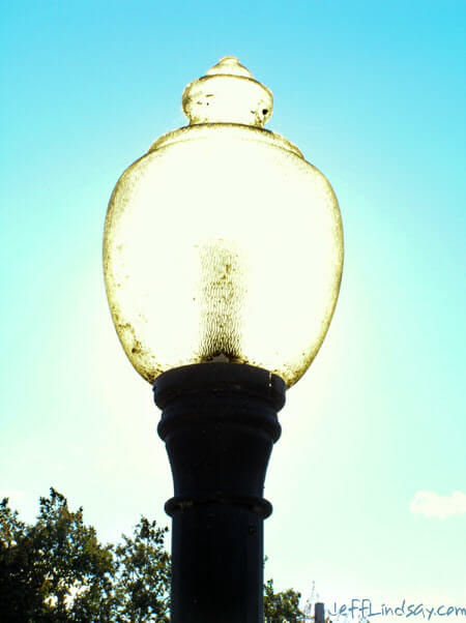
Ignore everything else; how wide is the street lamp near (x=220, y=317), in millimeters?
Looks like 366 mm.
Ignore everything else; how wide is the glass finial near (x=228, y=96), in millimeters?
Looks like 169 mm.
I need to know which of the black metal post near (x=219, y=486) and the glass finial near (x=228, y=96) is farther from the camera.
The more distant is the glass finial.
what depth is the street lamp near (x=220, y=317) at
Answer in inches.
Roughly 72.5 in.
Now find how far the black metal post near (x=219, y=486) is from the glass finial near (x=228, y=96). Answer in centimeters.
76.0 cm or so.
